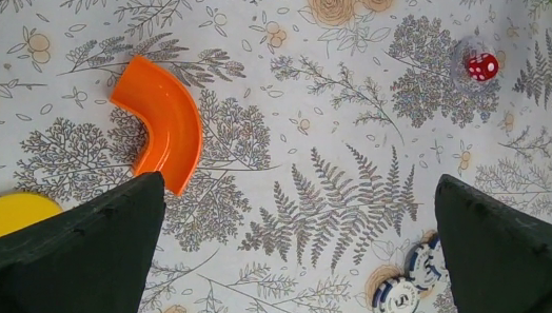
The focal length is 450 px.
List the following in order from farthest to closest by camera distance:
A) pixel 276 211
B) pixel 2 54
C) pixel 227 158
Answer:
1. pixel 276 211
2. pixel 227 158
3. pixel 2 54

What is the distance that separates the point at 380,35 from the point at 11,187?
0.267m

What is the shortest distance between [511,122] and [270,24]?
254 mm

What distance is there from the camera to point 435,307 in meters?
0.410

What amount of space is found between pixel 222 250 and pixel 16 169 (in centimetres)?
13.7

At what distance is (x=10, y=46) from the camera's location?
0.253 meters

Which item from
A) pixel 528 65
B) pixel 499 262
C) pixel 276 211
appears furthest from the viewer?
pixel 528 65

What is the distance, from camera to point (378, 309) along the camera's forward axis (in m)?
0.380

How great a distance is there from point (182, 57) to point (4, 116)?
105 mm

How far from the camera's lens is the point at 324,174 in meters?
0.343

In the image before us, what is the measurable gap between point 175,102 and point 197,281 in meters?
0.126

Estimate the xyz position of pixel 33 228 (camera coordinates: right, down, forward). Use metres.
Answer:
(-0.051, 0.015, 0.100)

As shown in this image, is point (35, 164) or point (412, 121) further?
point (412, 121)

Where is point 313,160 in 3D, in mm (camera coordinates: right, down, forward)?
(28, 3, 337)

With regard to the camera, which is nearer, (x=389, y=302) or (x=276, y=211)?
(x=276, y=211)

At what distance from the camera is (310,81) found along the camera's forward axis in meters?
0.325

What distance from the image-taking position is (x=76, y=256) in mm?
96

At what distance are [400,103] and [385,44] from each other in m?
0.049

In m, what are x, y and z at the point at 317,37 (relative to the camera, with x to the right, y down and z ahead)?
(0.030, -0.086, 0.321)

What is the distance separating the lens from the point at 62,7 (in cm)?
25.9

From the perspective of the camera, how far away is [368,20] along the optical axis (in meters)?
0.334

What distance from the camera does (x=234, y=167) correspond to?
31.5 centimetres

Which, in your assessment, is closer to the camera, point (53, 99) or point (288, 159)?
point (53, 99)
